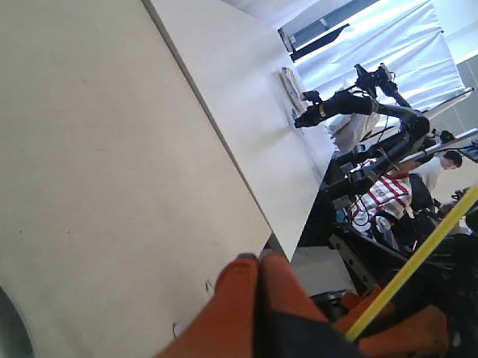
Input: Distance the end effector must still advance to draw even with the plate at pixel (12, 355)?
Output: 15 centimeters
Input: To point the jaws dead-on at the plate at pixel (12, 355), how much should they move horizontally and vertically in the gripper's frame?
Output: left by 20 centimeters, down by 18 centimeters
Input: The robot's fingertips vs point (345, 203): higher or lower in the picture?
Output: lower
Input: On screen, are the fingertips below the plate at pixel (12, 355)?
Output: no
